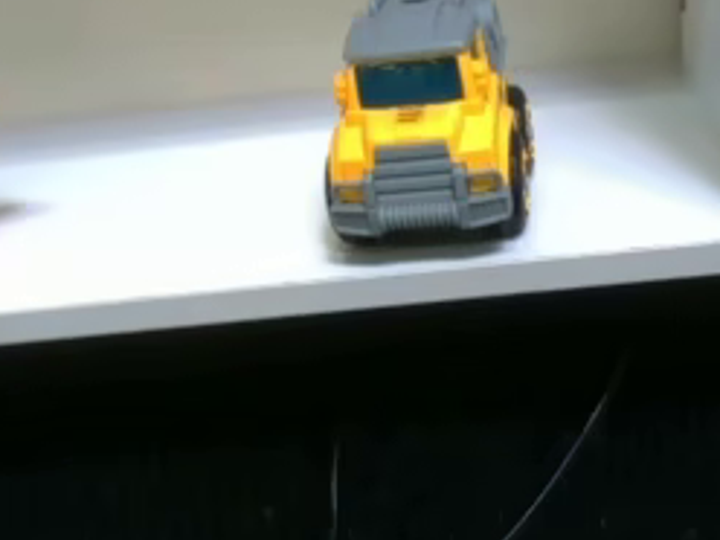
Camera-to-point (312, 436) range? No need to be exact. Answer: about 39 cm
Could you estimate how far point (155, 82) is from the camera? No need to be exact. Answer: about 49 cm
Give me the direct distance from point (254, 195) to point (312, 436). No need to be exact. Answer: about 10 cm
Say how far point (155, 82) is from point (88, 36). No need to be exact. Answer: about 4 cm
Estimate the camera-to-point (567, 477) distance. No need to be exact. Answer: about 33 cm
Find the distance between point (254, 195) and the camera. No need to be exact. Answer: about 37 cm
